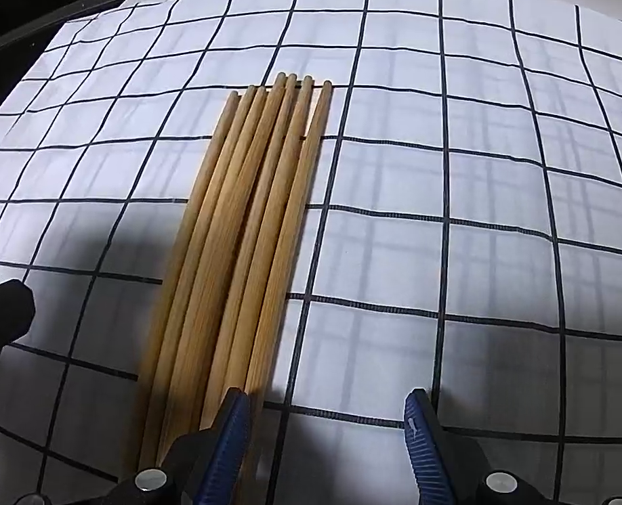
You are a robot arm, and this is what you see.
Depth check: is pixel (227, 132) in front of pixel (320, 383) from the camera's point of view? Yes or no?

no

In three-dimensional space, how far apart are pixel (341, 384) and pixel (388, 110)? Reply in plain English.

Somewhere around 13.1 cm.

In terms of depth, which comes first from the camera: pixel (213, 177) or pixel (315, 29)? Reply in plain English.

Pretty sure it's pixel (213, 177).

